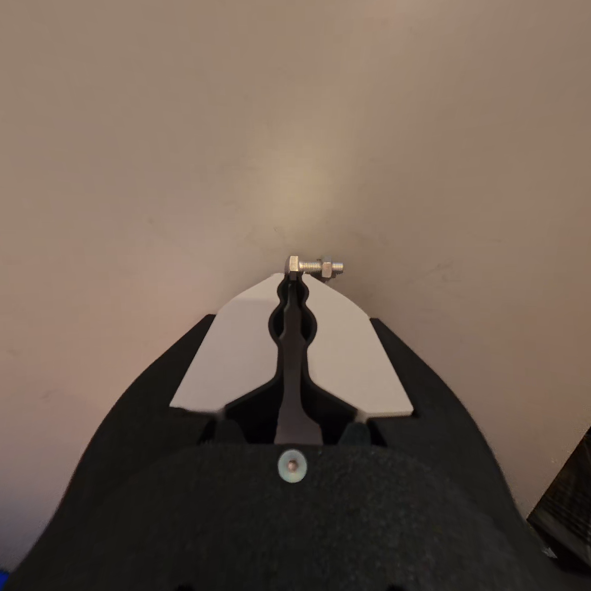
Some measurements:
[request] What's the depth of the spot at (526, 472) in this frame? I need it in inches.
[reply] 7.1 in.
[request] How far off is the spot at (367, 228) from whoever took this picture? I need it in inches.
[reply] 5.9 in.
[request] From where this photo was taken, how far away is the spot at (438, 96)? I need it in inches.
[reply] 5.6 in.
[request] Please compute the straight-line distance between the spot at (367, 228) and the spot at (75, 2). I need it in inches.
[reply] 7.2 in.
